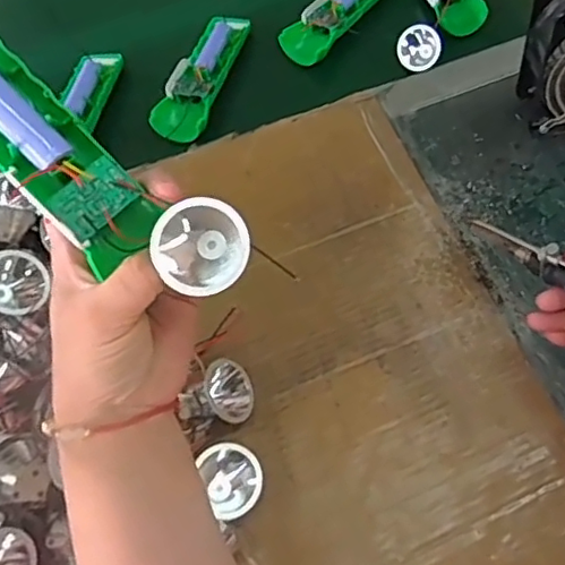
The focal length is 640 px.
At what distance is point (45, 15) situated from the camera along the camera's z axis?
817 millimetres

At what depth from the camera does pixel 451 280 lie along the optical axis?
1.607 ft

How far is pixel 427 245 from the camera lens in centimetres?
50.7

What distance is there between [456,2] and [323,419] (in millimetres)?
431

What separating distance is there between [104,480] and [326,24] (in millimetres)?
467

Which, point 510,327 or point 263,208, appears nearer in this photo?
point 510,327

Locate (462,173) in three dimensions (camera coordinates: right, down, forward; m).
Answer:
(0.160, -0.096, 0.540)

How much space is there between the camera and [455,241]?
0.506 metres

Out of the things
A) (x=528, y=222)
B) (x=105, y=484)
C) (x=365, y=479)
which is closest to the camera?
(x=105, y=484)

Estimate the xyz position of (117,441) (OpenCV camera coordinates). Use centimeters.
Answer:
(-7.3, 7.1, 32.4)

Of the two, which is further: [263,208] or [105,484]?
[263,208]

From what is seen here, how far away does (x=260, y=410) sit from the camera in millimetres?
469

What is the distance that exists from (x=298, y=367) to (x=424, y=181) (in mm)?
191

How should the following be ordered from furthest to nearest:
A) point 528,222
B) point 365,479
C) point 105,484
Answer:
point 528,222, point 365,479, point 105,484

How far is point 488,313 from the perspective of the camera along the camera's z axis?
1.554 feet

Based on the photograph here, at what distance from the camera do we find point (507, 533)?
0.404 metres

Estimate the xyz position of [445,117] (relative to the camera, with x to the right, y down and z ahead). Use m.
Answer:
(0.154, -0.155, 0.568)

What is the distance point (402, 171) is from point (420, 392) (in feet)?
0.633

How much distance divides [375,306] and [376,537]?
6.23 inches

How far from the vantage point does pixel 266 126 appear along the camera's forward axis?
0.578 metres

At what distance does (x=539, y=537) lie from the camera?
39.9 cm

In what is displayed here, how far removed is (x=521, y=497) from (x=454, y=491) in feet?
0.140
